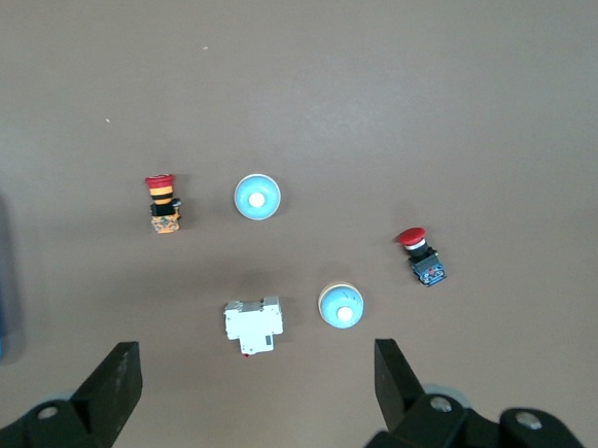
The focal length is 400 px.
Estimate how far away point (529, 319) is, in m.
0.59
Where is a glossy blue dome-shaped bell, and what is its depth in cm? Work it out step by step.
Location: (256, 191)
Endpoints: (235, 197), (280, 197)
Apparent size = 280 − 235 = 45 px
Physical size ≈ 6.1 cm
Distance from the camera = focal length × physical size / apparent size = 400 × 6.1 / 45 = 54.2 cm
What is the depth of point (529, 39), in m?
0.54
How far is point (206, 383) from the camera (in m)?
0.59
